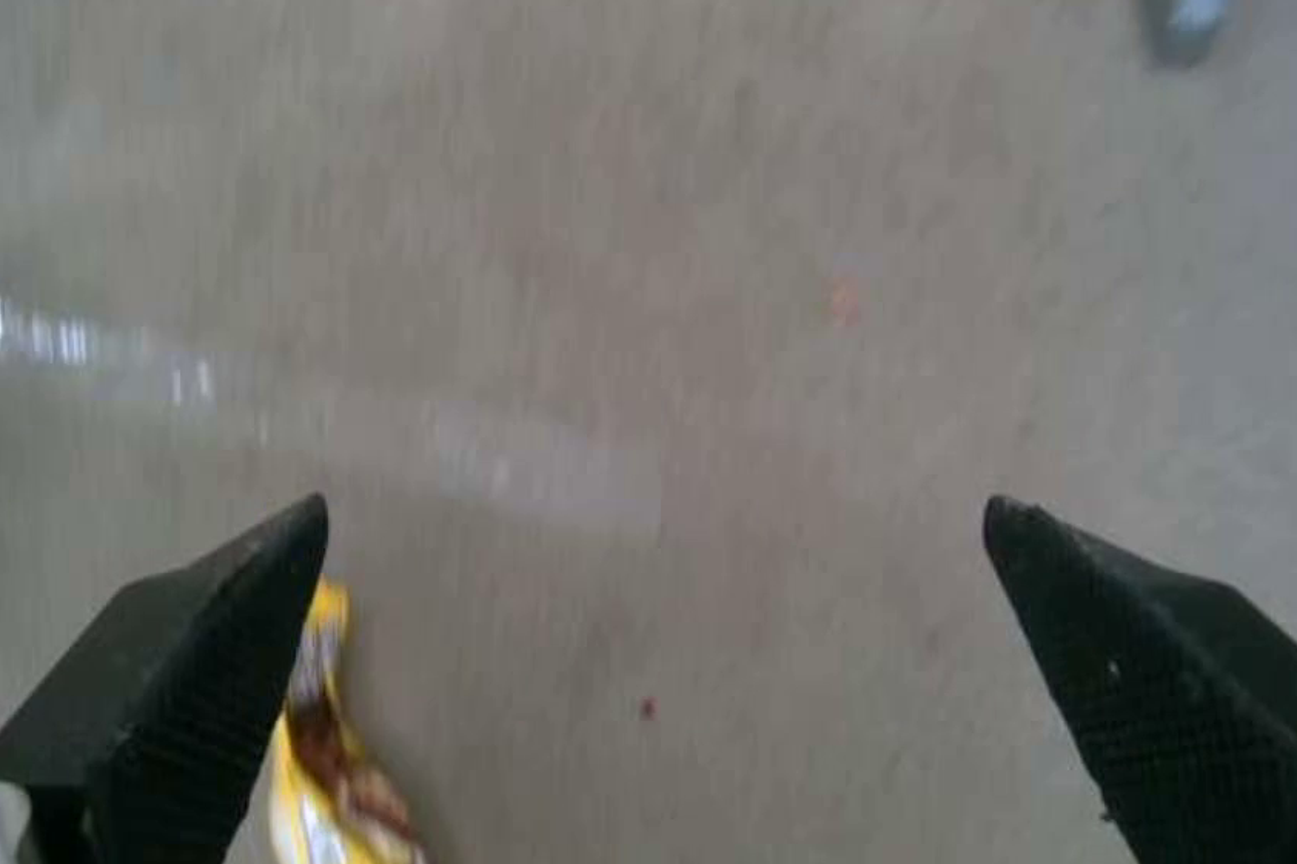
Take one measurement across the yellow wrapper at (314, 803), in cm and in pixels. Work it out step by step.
True size ~ 5.8 cm
Endpoints: (270, 811), (392, 790)
Apparent size = sqrt((392 - 270)**2 + (811 - 790)**2) = 124 px
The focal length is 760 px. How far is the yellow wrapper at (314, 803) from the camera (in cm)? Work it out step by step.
Depth = focal length * true size / apparent size = 760 * 5.8 / 124 = 35.5 cm
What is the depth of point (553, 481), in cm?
45.4
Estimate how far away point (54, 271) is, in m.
0.531
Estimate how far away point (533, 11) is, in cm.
60.3
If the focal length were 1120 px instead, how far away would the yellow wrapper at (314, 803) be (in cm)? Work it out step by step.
Depth = focal length * true size / apparent size = 1120 * 5.8 / 124 = 52.4 cm
